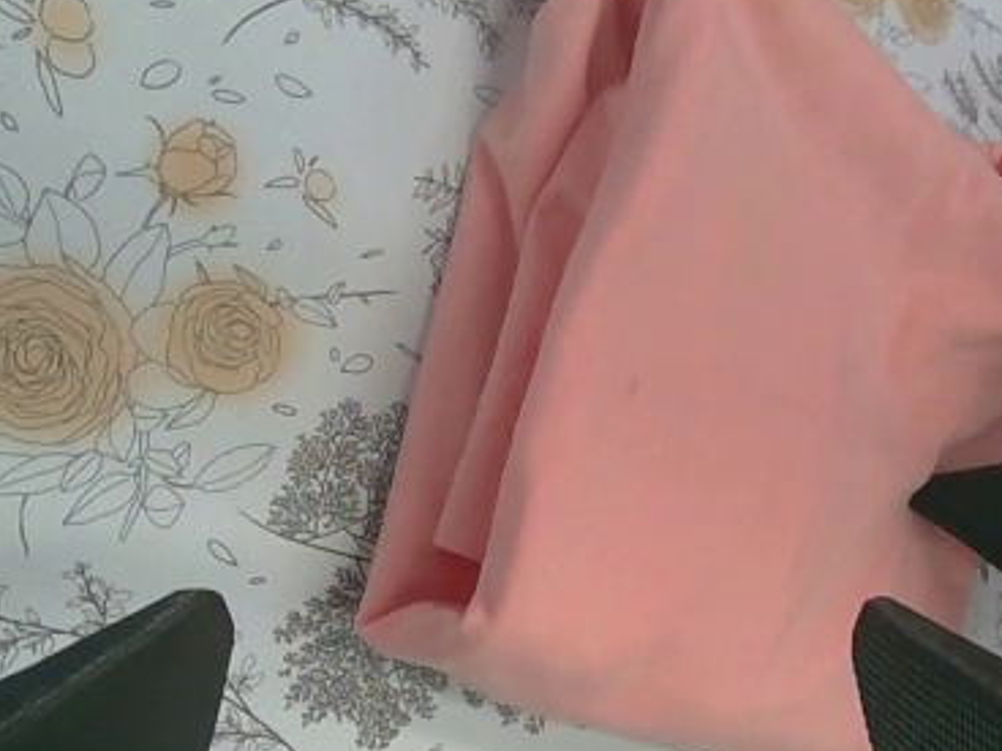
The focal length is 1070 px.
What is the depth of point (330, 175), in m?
0.260
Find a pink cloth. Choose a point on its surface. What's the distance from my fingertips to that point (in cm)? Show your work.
Where the fingertips would meet: pixel (532, 621), depth ≈ 14.9 cm
Pink cloth: pixel (747, 297), depth ≈ 28.5 cm
Ahead = object depth - fingertip depth = 28.5 - 14.9 = 13.6 cm
Right of the fingertips ≈ 5.6 cm
Down from the fingertips ≈ -7.0 cm
Straight-line distance = √(ahead² + right² + down²) = √(13.6² + 5.6² + (-7.0)²) = 16.3 cm
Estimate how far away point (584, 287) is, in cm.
24.9
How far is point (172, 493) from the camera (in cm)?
24.5
